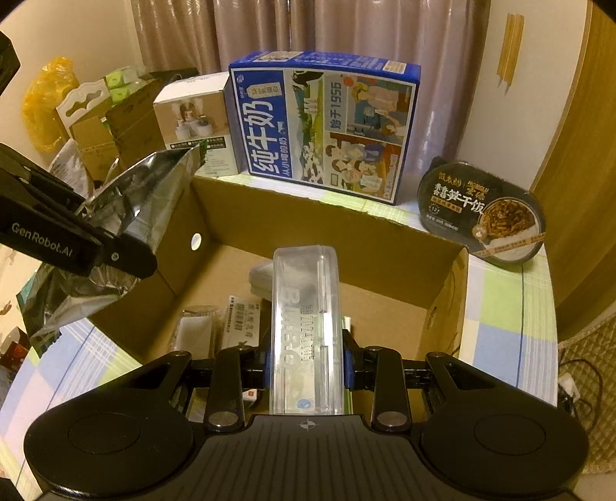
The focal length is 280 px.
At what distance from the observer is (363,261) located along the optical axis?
0.321 meters

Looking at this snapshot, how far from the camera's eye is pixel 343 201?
0.475 meters

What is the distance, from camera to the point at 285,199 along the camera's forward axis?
295 mm

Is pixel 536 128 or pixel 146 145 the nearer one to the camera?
pixel 536 128

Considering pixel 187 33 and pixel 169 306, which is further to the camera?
pixel 187 33

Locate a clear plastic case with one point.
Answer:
(305, 319)

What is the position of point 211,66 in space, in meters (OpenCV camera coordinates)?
(-0.485, -1.014, 1.154)

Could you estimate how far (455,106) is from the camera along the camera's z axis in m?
0.992

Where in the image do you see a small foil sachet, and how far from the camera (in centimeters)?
(194, 332), 29.9 centimeters

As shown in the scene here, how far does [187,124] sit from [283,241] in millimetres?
288

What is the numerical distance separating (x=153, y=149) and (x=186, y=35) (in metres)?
0.716

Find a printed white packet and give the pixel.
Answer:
(241, 319)

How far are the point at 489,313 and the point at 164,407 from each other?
1.315 feet

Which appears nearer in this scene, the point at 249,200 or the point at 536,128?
the point at 249,200

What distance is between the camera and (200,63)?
114.2 cm

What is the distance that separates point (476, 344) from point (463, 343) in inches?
0.79

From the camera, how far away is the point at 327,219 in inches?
11.56

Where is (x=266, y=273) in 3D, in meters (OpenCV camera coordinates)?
(-0.044, 0.009, 0.317)

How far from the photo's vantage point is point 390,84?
0.994 ft

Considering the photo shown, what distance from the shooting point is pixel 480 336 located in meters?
0.318
